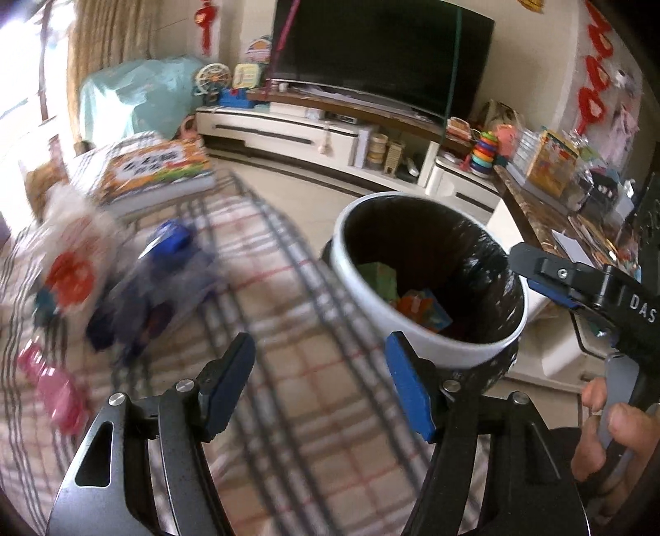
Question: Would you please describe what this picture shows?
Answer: A gripper with two dark jaws is held over a table with a plaid cloth and some plastic bags, near a lined bin in a living room with a television.

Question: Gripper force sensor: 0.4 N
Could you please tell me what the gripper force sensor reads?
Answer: The gripper force sensor reads 0.4 N.

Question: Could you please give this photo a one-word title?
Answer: Tidying

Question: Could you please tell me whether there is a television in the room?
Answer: Yes, there is.

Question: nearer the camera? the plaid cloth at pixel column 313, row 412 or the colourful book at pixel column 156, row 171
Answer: The plaid cloth.

